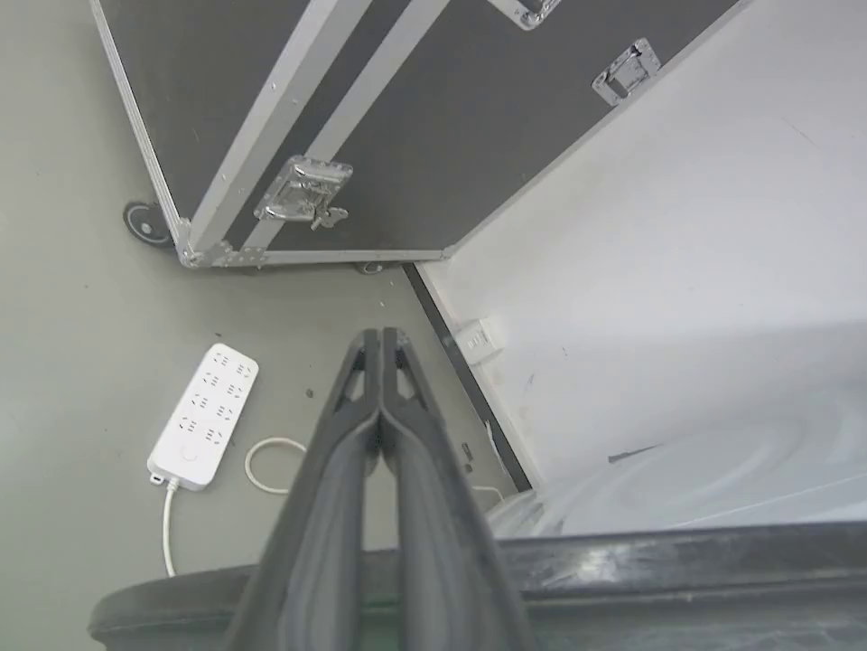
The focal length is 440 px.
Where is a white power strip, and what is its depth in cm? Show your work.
Pixel: (205, 416)
Opposite edges: (175, 479), (239, 351)
Span in pixels = √((239 - 175)² + (479 - 351)²) = 143 px
Real span ≈ 25.0 cm
Distance = focal length · real span / span in pixels = 440 · 25.0 / 143 = 76.9 cm
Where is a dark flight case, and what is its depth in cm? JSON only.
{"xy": [398, 136], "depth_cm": 78.1}
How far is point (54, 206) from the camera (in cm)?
80.0
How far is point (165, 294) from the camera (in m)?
0.841
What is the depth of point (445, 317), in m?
1.345
